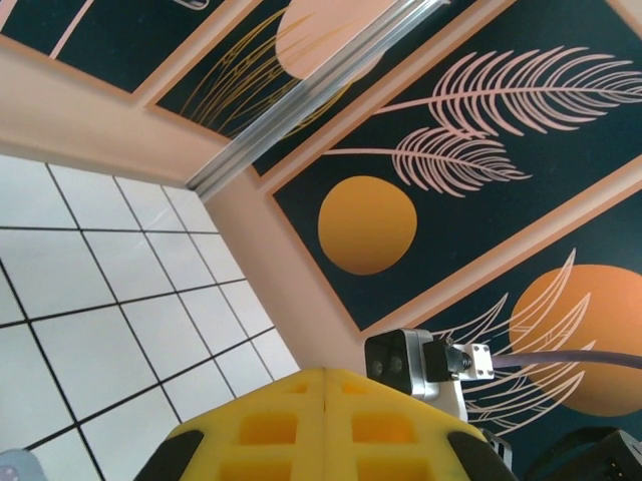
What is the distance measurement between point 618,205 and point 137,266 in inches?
27.02

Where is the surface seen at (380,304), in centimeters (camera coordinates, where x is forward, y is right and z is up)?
(70.4, 10.9, -10.9)

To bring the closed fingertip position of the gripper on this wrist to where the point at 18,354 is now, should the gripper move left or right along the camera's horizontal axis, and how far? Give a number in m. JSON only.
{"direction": "left", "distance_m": 0.248}

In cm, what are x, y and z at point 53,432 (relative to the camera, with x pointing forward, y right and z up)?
(30.9, -20.9, -15.0)

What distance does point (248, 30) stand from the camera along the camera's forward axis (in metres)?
0.532

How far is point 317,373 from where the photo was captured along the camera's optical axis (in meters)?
0.087

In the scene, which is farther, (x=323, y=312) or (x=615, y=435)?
(x=323, y=312)

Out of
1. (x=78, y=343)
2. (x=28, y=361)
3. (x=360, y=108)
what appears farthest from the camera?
(x=360, y=108)

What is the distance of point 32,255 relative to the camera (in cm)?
38.6

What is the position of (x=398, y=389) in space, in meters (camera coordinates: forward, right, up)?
(0.227, 0.046, -0.084)

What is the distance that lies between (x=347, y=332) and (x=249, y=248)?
0.246m

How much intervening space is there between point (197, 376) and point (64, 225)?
0.229 m

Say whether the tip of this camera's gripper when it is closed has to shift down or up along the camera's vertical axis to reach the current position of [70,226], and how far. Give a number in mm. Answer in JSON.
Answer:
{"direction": "up", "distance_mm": 52}

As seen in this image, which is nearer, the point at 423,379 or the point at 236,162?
the point at 423,379

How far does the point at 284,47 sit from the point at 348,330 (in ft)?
1.588

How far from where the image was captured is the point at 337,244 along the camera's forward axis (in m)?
0.729

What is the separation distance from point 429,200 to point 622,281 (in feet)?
1.008

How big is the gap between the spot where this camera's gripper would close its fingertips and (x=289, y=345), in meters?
0.638

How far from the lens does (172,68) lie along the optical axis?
0.514 metres

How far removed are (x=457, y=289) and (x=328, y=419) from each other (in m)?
0.640

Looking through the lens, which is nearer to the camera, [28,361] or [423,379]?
[423,379]

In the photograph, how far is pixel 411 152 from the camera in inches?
26.97

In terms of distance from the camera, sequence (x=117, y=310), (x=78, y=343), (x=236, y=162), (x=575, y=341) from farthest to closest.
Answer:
(x=236, y=162), (x=575, y=341), (x=117, y=310), (x=78, y=343)

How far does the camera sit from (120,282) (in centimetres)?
46.1

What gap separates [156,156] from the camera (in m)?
0.659

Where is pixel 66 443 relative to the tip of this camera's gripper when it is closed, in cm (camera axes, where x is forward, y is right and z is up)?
(21.8, -20.2, -12.5)

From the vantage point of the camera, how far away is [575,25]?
1.971 ft
